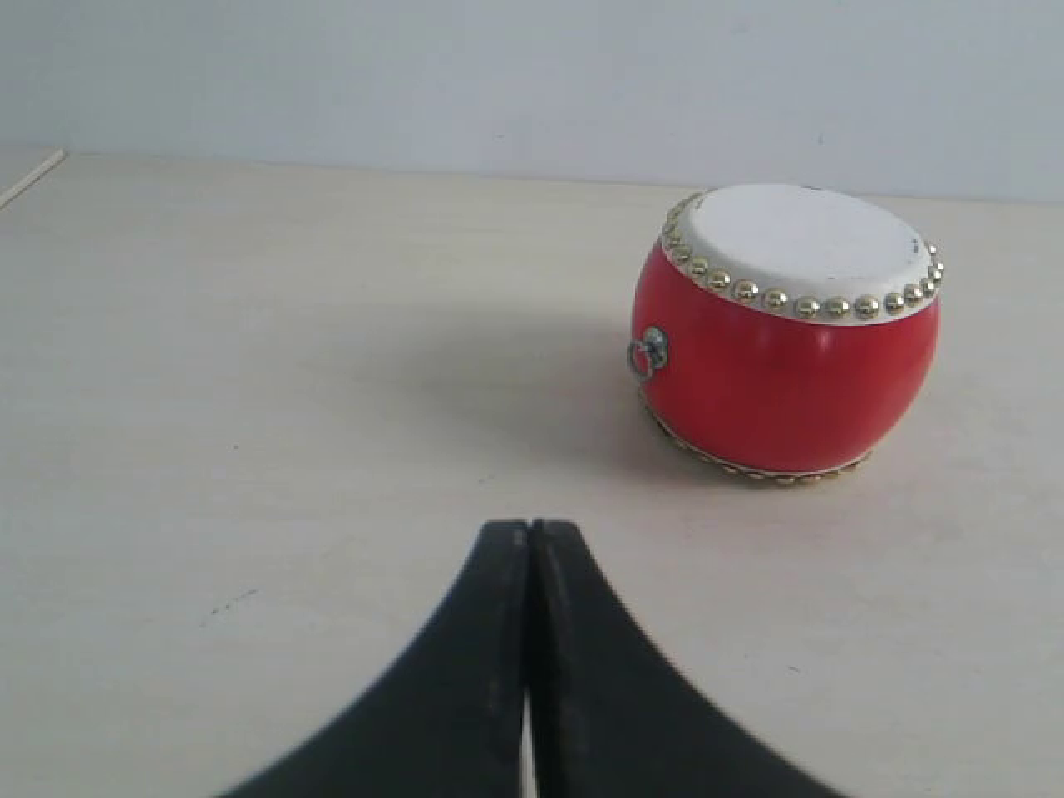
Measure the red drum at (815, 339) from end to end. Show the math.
Physical span ≈ 13.3 cm
Opposite edges: (635, 294), (929, 368)
Apparent span = √((929 − 635)² + (368 − 294)²) = 303 px
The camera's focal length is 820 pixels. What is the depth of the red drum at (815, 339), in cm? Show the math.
Distance = focal length × physical span ÷ apparent span = 820 × 13.3 ÷ 303 = 36.0 cm
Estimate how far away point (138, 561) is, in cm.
33.9
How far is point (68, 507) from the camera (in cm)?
36.1
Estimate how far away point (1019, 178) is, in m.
0.688
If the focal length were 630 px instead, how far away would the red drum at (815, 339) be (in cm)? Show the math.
Distance = focal length × physical span ÷ apparent span = 630 × 13.3 ÷ 303 = 27.7 cm
